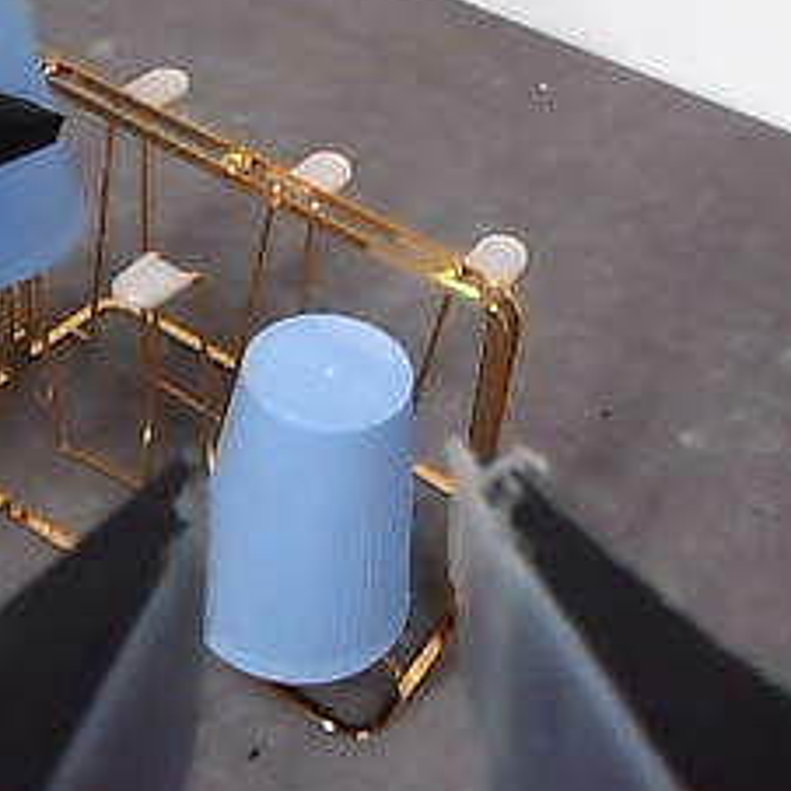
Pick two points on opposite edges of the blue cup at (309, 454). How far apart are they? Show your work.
True span ≈ 12.6 cm
Edges: (309, 316), (309, 680)
Apparent span = 680 - 316 = 364 px
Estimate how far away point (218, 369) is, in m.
0.71
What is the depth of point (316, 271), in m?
0.77
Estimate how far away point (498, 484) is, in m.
0.12
